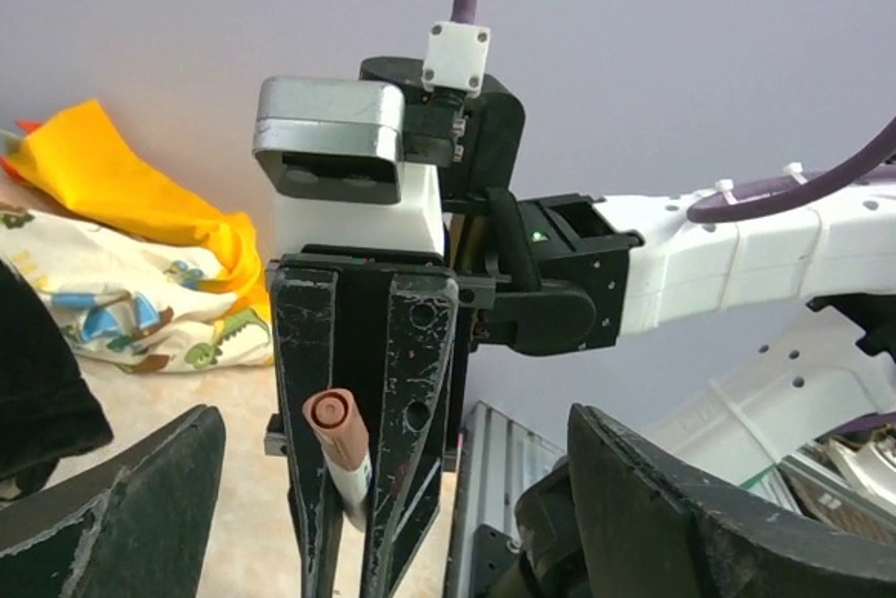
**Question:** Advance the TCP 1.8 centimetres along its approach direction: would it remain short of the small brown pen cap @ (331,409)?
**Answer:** no

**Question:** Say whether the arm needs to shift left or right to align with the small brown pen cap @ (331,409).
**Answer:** left

